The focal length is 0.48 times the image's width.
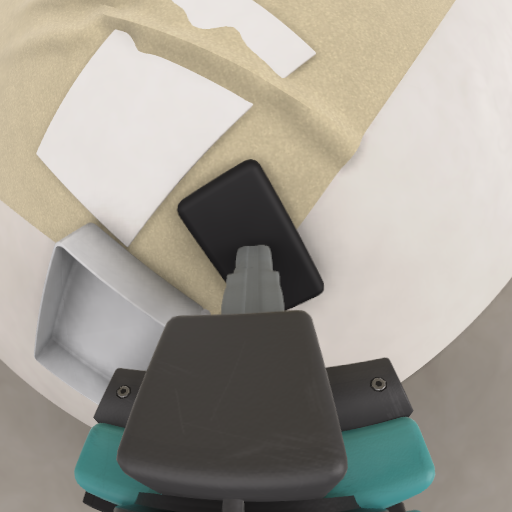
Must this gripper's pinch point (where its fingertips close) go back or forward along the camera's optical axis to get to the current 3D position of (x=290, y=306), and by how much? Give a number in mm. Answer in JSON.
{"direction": "forward", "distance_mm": 27}

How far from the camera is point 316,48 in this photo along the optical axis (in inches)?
5.23

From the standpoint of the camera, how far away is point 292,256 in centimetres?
17.7

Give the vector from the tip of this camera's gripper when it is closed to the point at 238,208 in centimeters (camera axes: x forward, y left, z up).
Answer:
(-0.6, 1.1, 3.2)

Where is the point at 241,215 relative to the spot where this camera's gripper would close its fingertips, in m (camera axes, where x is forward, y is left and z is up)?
(-0.004, 0.009, 0.028)

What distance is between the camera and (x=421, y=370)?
54.56 inches

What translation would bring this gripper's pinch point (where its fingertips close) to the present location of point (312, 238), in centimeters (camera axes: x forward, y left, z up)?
(2.9, -4.7, 1.5)

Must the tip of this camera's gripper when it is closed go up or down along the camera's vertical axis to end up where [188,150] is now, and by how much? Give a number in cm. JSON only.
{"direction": "up", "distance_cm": 7.7}

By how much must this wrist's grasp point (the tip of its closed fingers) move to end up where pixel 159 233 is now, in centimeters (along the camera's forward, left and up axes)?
(2.6, 7.9, 1.9)

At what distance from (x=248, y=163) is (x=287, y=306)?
0.372ft

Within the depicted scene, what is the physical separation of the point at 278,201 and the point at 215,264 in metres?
0.07

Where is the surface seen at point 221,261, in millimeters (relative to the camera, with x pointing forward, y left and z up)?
(179, 25, -4)

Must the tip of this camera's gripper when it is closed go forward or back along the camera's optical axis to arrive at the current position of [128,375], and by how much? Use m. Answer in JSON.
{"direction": "back", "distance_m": 0.109}

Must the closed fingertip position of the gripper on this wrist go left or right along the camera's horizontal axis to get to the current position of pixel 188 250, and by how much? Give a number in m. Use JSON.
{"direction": "left", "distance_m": 0.055}

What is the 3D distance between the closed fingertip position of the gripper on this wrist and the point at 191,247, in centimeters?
6.2

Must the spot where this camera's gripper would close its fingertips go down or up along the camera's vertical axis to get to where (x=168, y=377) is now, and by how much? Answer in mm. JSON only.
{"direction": "down", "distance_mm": 19}

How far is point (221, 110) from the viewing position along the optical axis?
15.3 centimetres

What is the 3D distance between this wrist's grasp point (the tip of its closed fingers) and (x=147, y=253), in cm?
10.0

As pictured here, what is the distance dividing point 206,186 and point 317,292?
0.379ft

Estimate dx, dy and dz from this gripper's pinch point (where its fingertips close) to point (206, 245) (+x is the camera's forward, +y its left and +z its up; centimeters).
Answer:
(0.5, 3.4, 0.8)
